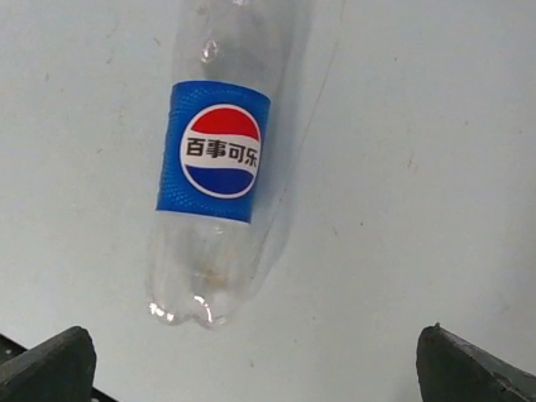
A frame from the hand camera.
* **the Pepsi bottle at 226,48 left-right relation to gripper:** left
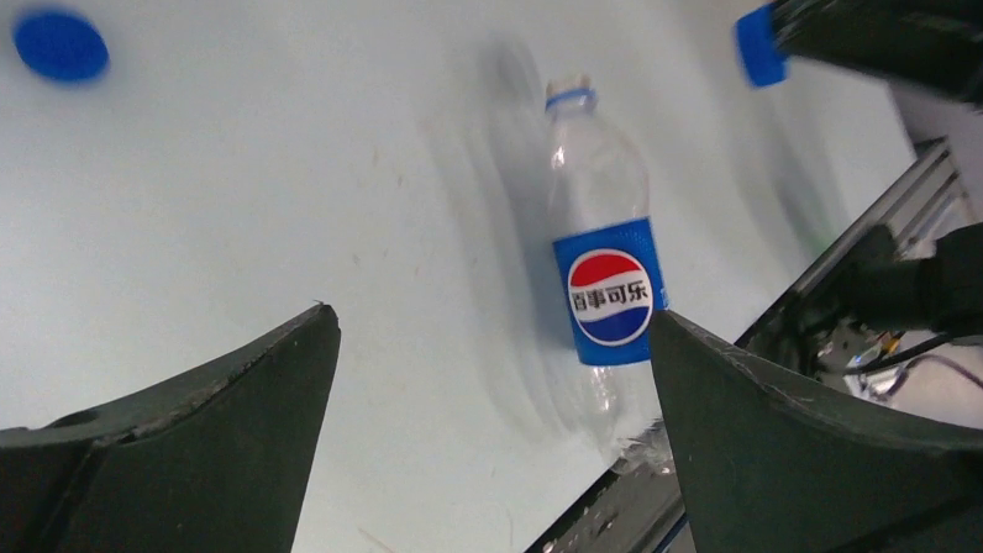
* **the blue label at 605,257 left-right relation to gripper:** right
